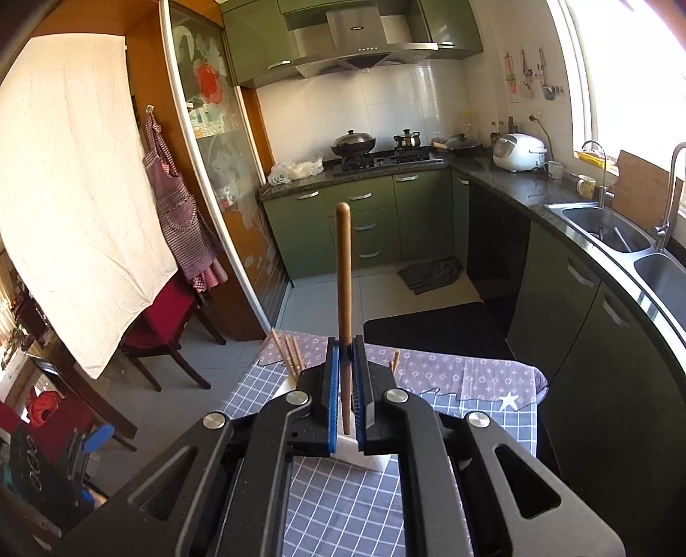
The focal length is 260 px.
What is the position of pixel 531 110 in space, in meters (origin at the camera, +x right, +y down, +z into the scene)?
(1.163, -1.053, 1.027)

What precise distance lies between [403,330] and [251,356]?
0.96 m

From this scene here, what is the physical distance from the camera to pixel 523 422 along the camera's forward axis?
12.40 inches

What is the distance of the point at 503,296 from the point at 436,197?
2.671 feet

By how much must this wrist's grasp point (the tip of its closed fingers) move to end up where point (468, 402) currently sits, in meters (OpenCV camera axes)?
(0.220, 0.171, 0.254)

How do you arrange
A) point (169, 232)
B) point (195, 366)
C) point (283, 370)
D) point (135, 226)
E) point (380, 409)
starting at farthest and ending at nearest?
point (195, 366)
point (169, 232)
point (135, 226)
point (283, 370)
point (380, 409)

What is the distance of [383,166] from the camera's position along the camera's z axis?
5.244 ft

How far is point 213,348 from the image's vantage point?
1.69 meters

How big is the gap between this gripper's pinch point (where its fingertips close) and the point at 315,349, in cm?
46.0

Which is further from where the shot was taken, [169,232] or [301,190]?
[301,190]

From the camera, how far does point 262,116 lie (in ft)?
5.83

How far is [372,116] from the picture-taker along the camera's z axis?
1780mm

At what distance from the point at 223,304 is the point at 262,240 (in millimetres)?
490

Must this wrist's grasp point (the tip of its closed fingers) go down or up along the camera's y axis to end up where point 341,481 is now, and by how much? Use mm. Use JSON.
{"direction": "down", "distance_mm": 269}

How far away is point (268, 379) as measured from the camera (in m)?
0.53

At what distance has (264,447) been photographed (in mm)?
54

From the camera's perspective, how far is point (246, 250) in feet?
4.69

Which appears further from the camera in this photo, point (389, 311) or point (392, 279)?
point (392, 279)

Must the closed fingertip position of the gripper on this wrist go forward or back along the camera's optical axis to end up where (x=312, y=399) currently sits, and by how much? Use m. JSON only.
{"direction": "back", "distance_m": 0.051}

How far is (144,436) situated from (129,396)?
0.48 meters

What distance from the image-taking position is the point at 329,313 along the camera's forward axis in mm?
1777

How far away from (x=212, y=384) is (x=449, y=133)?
2563 mm

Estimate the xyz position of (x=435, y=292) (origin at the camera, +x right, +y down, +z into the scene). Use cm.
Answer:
(64.6, 6.5, 172.1)

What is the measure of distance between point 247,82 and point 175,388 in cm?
217.2

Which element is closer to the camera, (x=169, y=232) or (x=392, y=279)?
(x=169, y=232)

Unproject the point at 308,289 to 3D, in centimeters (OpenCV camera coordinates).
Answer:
(-25.7, 5.1, 206.4)

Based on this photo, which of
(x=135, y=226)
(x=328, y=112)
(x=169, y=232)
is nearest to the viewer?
(x=135, y=226)
